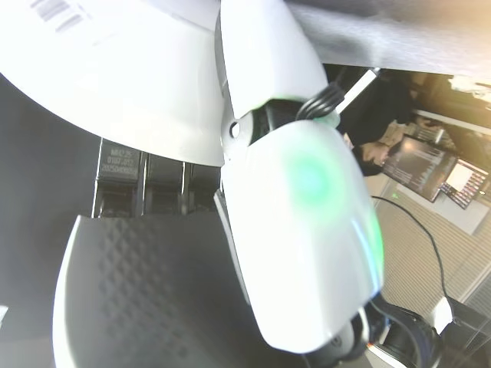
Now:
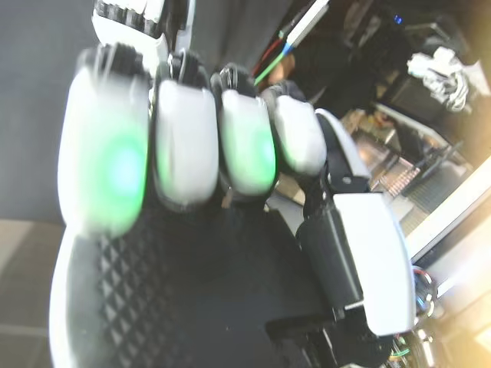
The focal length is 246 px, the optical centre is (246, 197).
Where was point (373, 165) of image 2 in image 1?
[429, 173]
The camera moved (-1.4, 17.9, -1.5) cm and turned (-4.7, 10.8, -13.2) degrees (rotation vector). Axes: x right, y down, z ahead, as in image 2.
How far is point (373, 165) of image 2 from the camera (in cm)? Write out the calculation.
Same point in image 1: (429, 173)
Lens distortion: too large to triangulate
Estimated depth ≈ 174.1 cm
